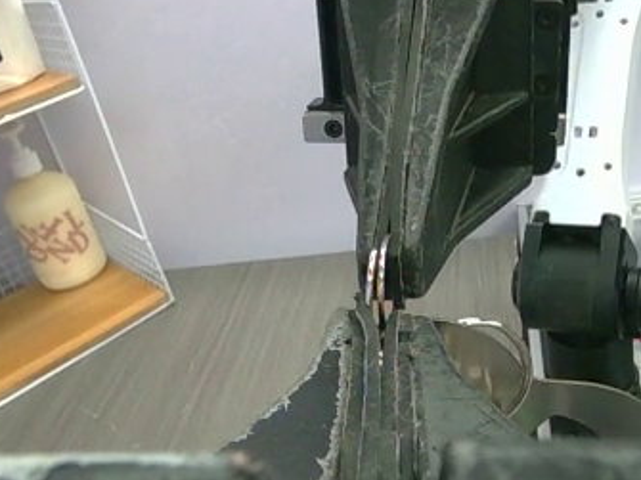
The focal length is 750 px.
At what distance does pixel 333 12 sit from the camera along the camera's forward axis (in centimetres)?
21.2

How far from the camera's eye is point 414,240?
150 mm

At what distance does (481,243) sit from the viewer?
78.6cm

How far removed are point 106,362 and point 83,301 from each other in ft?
0.385

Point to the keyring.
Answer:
[377, 278]

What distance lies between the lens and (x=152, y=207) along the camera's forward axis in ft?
2.940

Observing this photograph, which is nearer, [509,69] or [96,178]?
[509,69]

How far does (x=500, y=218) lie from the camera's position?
32.44 inches

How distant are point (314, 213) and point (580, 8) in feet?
1.372

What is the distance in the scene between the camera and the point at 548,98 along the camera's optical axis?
0.201 m

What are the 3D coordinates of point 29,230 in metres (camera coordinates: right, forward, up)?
(-0.309, 0.840, 0.010)

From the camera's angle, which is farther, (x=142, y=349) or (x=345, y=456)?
(x=142, y=349)

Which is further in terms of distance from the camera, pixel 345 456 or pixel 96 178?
pixel 96 178

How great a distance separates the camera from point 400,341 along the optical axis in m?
0.121

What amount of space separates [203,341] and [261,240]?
176 mm

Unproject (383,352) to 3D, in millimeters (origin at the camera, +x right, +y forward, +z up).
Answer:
(10, 115, -17)

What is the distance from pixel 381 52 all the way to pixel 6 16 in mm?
640

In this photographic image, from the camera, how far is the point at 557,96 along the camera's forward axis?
20.2 cm
